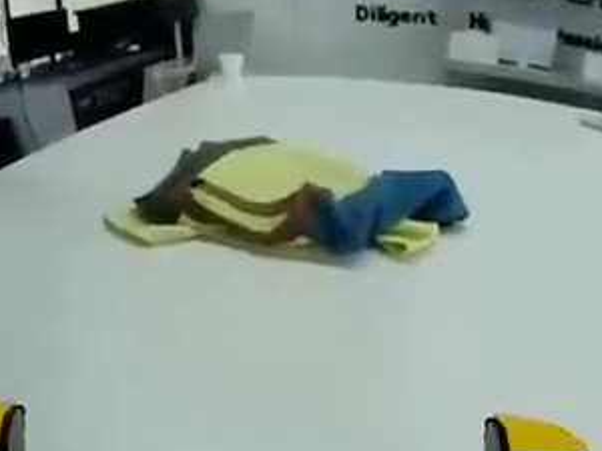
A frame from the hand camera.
Input: Give the depth of the point at column 21, row 93 relative to the camera.
A. 4.3 feet
B. 6.5 feet
C. 2.9 feet
D. 1.9 feet
Output: B. 6.5 feet
Input: the depth at the small white cup seen at column 227, row 69?
A. 0.5 feet
B. 3.5 feet
C. 0.9 feet
D. 1.8 feet
Output: B. 3.5 feet
Input: What's the camera depth reading for the point at column 225, row 91?
A. 3.3 feet
B. 0.7 feet
C. 2.0 feet
D. 1.2 feet
Output: A. 3.3 feet
Input: What depth does the camera see the point at column 135, row 3 at?
A. 10.0 feet
B. 6.6 feet
C. 15.2 feet
D. 4.3 feet
Output: A. 10.0 feet
Input: Camera-to-point at column 157, row 395 range?
A. 1.6 feet
B. 0.7 feet
Output: B. 0.7 feet
Input: Of the point at column 568, row 245 and the point at column 25, row 95, which has the smaller depth?
A. the point at column 25, row 95
B. the point at column 568, row 245
Output: B. the point at column 568, row 245
Input: Compute the norm of the vector from the point at column 225, row 91 to the small white cup seen at column 227, row 69.
A. 0.2 feet
B. 0.3 feet
C. 0.5 feet
D. 0.1 feet
Output: B. 0.3 feet
Input: How much distance separates the camera from the point at column 586, row 65?
A. 5.9 feet
B. 8.9 feet
Output: A. 5.9 feet
